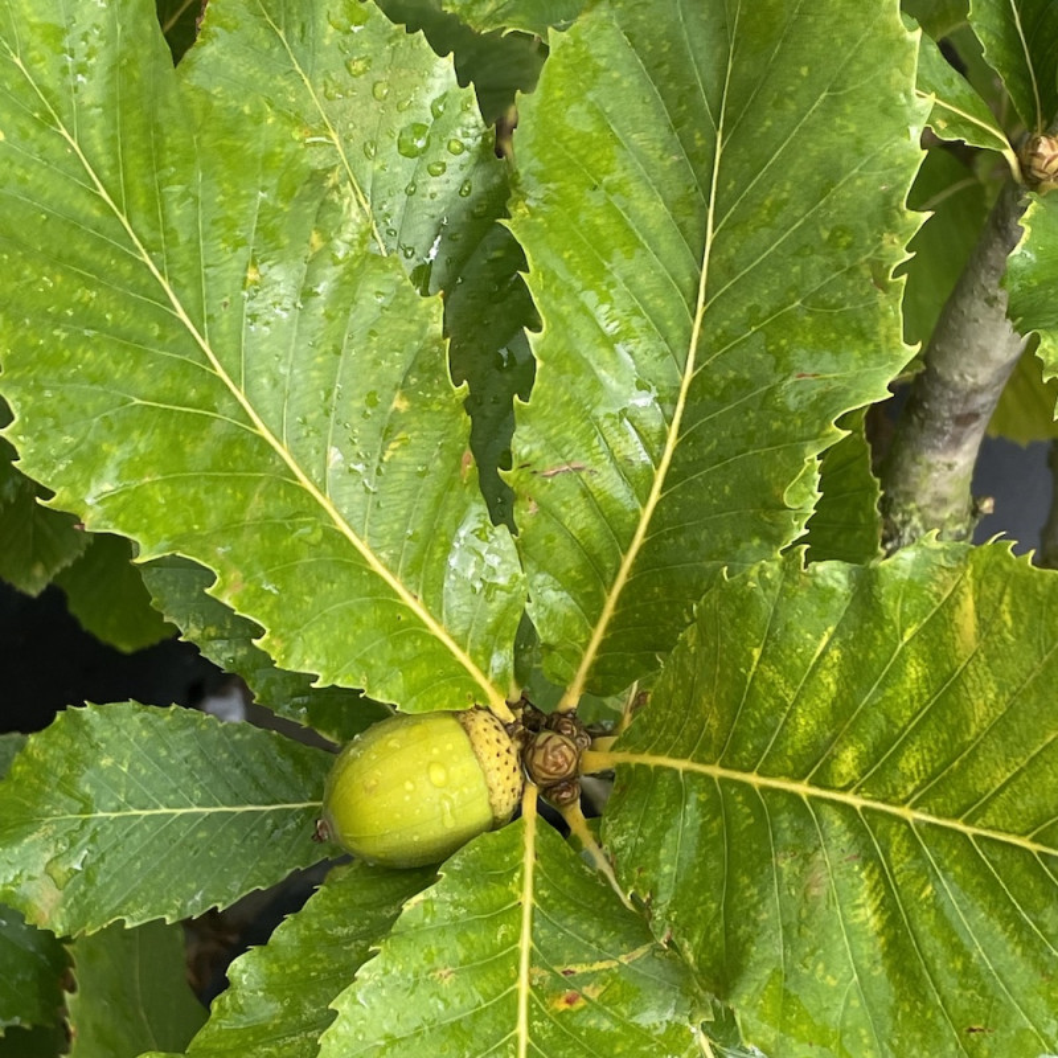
**Question:** Give the depth of the acorn nut relative to the camera.
A. 2.6 in
B. 8.2 in
C. 4.6 in
**Answer:** B

**Question:** How wide should I open the fingers to get around the acorn nut?
A. 1.6 in
B. 0.7 in
**Answer:** B

